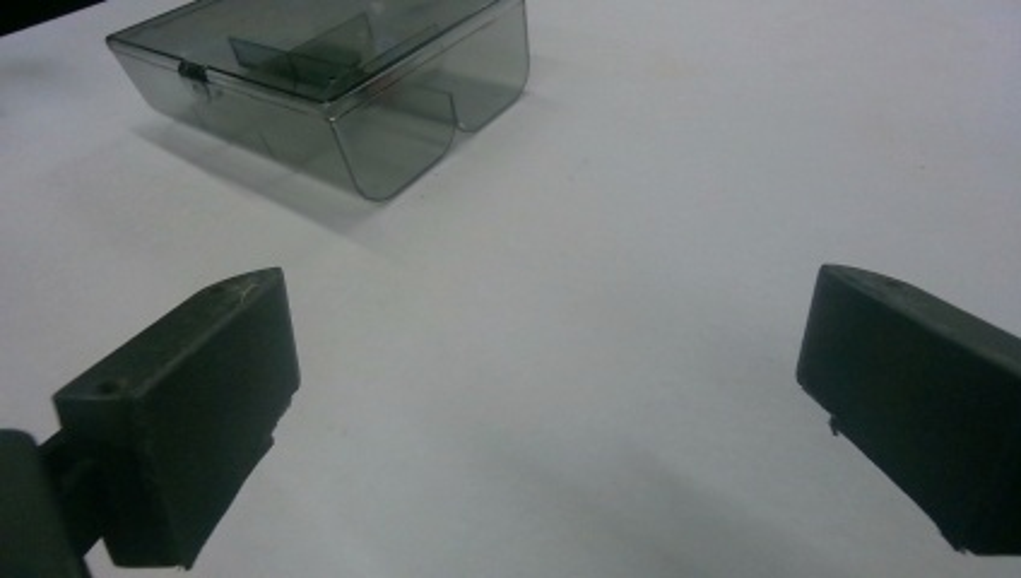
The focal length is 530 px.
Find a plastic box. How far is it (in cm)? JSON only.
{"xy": [335, 83], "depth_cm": 19.2}
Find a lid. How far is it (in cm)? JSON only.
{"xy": [343, 42], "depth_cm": 30.7}
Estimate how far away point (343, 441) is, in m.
0.15
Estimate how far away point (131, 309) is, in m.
0.20
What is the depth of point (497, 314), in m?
0.17
